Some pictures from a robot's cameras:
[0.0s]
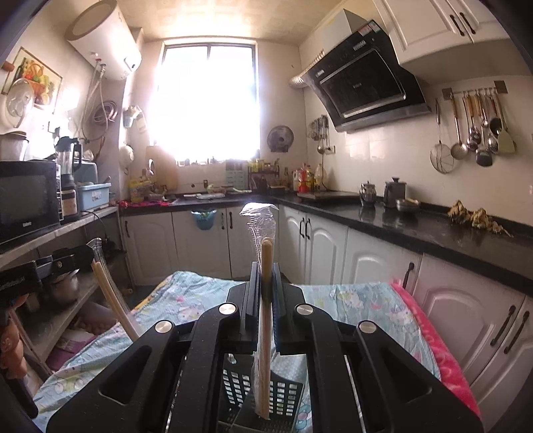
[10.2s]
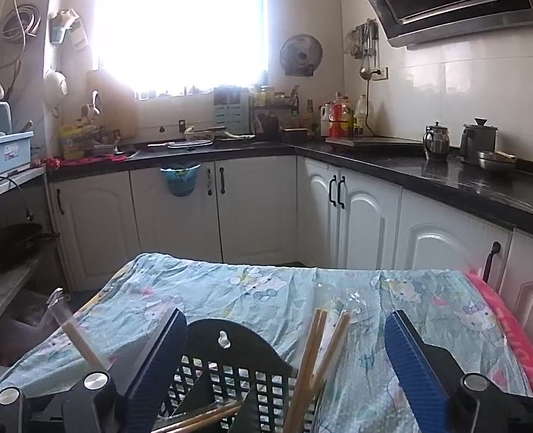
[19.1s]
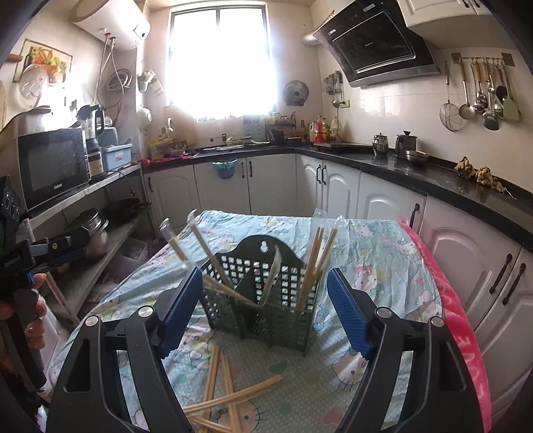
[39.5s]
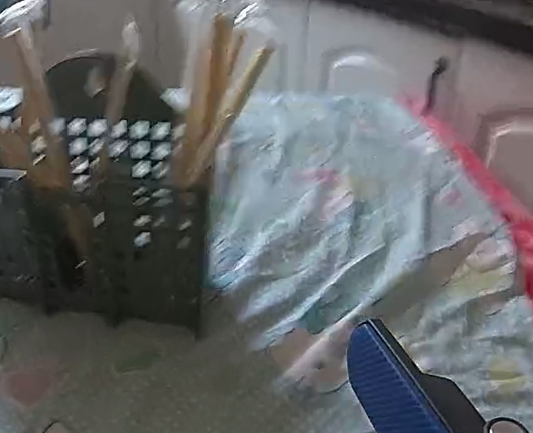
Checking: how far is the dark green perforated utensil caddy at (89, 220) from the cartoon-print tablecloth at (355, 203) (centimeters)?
27.6 cm
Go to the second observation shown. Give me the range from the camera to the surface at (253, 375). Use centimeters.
25.9 cm
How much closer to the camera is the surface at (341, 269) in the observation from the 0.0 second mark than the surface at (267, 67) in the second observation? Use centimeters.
110.4 cm
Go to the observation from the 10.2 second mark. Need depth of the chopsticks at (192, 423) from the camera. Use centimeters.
21.8 cm
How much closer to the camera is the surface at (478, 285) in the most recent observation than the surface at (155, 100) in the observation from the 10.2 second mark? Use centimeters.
152.7 cm
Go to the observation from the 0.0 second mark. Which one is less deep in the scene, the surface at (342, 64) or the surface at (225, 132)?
the surface at (342, 64)
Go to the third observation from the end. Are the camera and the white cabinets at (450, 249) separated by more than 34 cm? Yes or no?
yes
